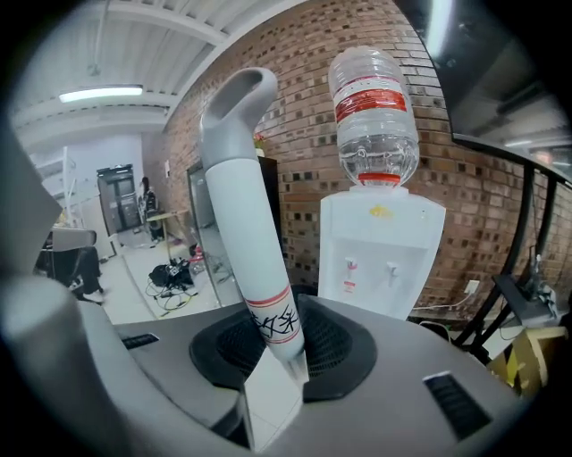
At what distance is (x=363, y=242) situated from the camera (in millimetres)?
315

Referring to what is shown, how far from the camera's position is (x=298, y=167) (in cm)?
77.4

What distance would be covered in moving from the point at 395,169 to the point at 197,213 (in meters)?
0.944

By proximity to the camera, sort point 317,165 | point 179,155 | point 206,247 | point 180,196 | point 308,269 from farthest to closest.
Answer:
point 180,196 > point 179,155 > point 308,269 > point 206,247 > point 317,165

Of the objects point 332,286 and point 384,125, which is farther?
point 332,286

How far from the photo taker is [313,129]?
652mm

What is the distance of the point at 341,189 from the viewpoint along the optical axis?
68.6 cm

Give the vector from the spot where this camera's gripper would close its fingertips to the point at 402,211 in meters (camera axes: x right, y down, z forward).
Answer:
(0.265, -0.095, 0.142)

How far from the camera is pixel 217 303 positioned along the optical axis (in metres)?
1.023

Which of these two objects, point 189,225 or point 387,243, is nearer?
point 387,243

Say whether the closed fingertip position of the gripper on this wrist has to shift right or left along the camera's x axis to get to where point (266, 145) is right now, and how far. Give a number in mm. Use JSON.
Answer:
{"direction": "left", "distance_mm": 132}

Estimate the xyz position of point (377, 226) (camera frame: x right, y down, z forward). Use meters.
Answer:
(0.214, -0.009, 0.286)

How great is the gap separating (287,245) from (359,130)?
83.2 cm

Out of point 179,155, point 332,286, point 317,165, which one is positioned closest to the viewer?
point 332,286

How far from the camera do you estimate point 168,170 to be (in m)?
1.982

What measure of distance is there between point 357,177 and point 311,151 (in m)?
0.454

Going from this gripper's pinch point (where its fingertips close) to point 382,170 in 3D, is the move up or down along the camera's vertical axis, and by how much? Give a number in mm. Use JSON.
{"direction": "up", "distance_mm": 207}

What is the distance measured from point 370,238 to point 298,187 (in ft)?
1.952

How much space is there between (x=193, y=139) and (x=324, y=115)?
5.203 ft

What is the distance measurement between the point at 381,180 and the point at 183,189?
237.5 centimetres

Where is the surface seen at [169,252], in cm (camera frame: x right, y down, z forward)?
(-168.2, 31.9, 156.8)

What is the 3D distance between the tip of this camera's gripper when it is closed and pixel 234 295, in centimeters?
79.3

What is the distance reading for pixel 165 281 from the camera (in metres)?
1.144

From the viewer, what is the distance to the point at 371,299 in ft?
1.161

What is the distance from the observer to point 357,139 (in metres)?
0.300

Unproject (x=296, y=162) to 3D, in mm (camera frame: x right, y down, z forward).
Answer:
(55, -406, 770)

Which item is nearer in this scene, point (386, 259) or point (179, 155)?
point (386, 259)
